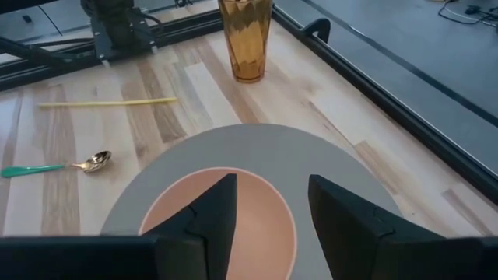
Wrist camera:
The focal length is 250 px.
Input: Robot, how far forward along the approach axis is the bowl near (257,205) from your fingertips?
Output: Still 15.9 centimeters.
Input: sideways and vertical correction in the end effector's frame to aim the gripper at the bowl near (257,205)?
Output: It's 0.3 centimeters left and 12.2 centimeters down.
